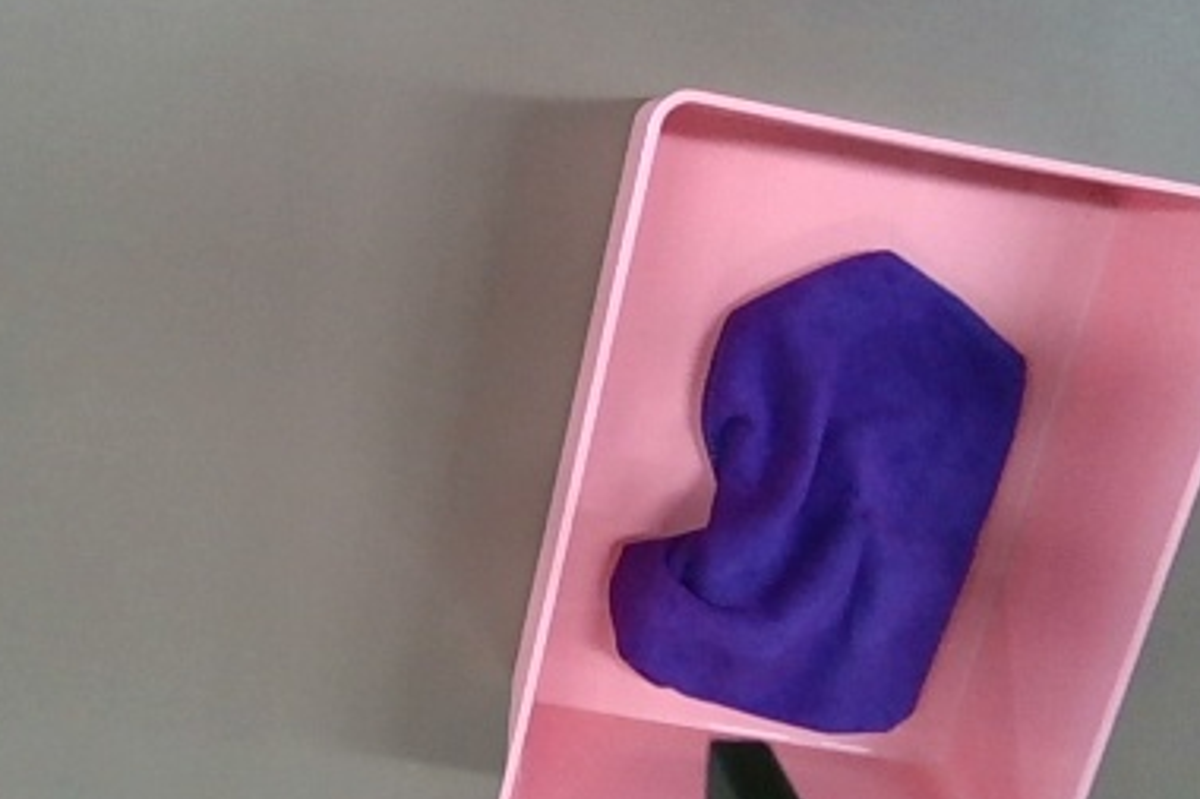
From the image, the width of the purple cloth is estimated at 5.4 inches.
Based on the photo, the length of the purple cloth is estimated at 8.9 inches.
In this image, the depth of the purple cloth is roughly 22.0 inches.
